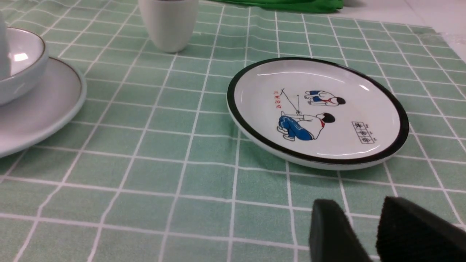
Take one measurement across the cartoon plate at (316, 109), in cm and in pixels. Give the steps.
Actual size ≈ 18.8 cm
Opposite edges: (227, 88), (406, 139)
Apparent size = √((406 - 227)² + (139 - 88)²) = 186 px
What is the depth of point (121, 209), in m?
0.261
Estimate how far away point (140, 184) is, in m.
0.280
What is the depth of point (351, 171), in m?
0.315
